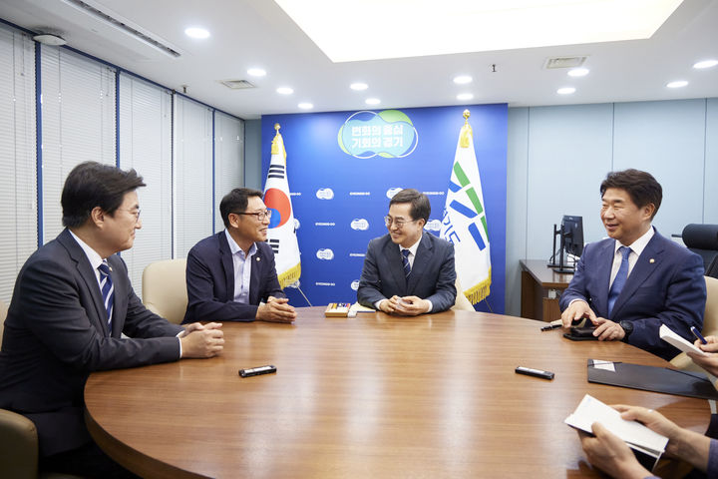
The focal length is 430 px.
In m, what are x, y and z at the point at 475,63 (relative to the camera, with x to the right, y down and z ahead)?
(1.06, -1.60, 3.88)

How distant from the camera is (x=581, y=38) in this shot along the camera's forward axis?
355cm

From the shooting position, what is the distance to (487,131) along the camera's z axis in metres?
5.35

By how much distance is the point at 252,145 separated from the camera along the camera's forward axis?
646cm

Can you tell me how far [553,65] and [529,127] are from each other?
5.56 ft

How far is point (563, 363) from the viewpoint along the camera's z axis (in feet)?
5.02

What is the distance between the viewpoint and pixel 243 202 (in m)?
2.58

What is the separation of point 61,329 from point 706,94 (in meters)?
6.44

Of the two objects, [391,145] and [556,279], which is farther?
[391,145]

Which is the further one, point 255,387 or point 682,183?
point 682,183

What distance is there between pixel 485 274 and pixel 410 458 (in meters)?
4.49

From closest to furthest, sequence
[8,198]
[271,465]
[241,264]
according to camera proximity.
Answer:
[271,465] < [241,264] < [8,198]

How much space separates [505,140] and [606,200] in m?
3.29

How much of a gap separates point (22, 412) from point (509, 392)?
1.49 metres

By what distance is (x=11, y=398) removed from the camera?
132cm

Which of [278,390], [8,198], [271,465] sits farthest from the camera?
[8,198]

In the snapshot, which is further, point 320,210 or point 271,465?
point 320,210

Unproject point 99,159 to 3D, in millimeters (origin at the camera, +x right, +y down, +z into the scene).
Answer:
(-2399, -741, 3945)

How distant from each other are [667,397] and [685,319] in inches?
36.2

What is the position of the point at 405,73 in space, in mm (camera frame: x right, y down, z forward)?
(452, -1620, 4168)

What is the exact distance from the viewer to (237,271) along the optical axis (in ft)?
8.54

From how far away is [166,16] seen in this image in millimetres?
2996

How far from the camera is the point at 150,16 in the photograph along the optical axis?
3.00 metres
